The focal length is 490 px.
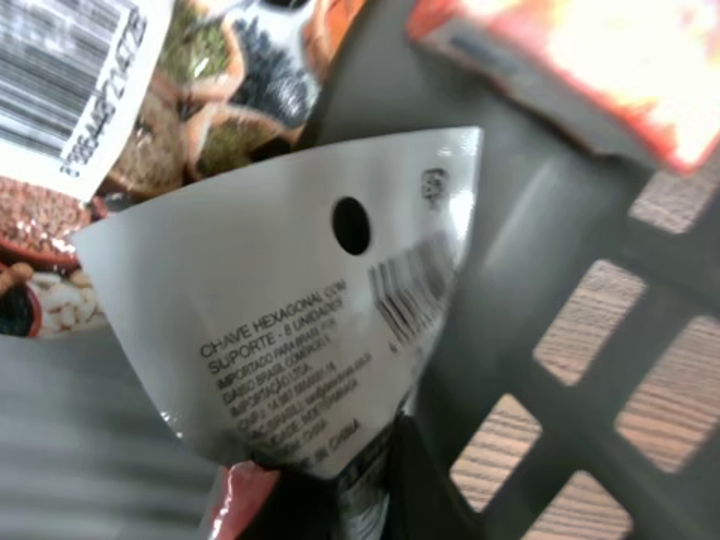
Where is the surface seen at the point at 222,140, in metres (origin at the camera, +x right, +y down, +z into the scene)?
(-0.023, -0.022, 0.081)

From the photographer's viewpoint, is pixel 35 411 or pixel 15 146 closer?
pixel 15 146

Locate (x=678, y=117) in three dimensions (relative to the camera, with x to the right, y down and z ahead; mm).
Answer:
(51, -24, 76)

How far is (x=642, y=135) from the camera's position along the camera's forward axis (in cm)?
7.8

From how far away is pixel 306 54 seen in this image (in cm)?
8.0

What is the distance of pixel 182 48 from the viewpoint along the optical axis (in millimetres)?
71

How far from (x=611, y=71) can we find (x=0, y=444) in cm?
13.0

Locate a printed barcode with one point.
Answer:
(410, 291)

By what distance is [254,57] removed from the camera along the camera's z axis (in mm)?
76

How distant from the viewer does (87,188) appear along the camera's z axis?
7.2 cm

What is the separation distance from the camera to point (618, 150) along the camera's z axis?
0.088 metres

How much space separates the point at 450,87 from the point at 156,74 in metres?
0.053

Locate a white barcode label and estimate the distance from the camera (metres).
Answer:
(32, 90), 0.062 metres

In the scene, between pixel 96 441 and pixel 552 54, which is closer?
pixel 552 54

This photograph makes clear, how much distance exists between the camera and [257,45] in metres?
0.076

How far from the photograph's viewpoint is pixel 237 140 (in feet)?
0.269

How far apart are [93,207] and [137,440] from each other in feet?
0.188

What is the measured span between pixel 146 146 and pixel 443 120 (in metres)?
0.055

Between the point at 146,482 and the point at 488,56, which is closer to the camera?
the point at 488,56
